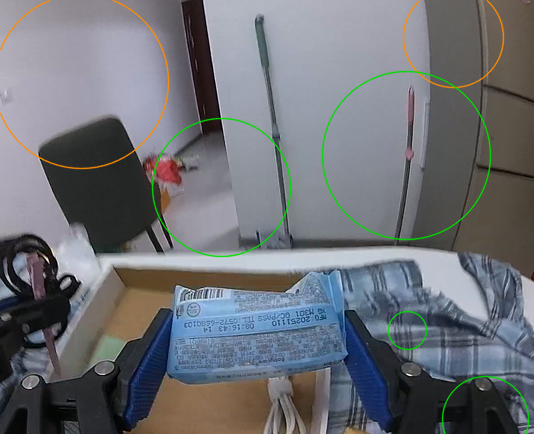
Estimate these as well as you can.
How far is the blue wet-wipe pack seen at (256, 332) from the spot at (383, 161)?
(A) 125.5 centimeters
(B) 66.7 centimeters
(A)

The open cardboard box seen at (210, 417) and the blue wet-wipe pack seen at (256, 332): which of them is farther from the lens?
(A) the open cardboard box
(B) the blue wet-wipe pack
(A)

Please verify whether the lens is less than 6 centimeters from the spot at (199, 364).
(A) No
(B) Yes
(A)

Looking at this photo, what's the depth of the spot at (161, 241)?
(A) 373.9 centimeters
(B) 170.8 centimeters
(B)

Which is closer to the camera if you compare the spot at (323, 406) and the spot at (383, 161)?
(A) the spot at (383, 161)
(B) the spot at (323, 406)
(B)

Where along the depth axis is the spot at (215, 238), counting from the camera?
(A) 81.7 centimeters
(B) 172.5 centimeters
(B)

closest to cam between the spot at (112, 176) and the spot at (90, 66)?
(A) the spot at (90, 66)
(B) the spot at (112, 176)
(B)

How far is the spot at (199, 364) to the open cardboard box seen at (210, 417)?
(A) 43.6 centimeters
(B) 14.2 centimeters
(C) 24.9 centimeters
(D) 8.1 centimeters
(B)

